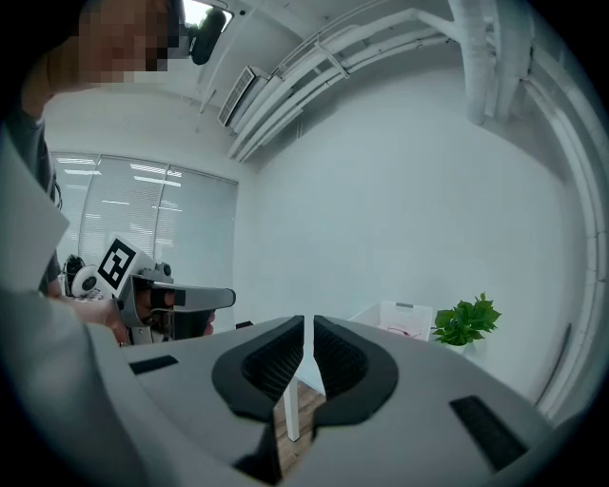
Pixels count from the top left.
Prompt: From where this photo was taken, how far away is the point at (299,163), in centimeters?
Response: approximately 151.7 centimeters

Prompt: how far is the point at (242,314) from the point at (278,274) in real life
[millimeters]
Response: approximately 1117 millimeters

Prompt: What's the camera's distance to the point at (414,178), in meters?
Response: approximately 0.725 meters

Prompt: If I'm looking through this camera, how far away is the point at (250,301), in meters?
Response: approximately 2.153 meters

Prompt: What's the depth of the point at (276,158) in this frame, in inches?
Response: approximately 74.2 inches

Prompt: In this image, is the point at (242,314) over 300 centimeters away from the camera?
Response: no

